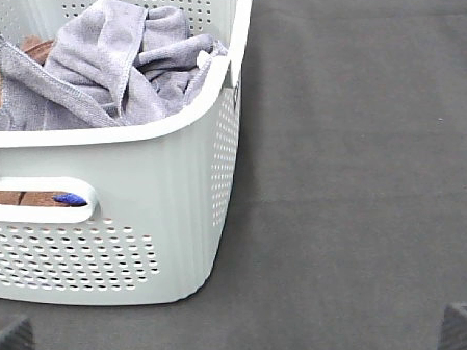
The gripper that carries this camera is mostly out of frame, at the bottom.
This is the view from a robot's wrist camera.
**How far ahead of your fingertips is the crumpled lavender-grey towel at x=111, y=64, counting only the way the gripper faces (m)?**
Roughly 0.378 meters.

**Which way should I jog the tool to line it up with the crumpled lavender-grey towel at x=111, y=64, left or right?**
Left!

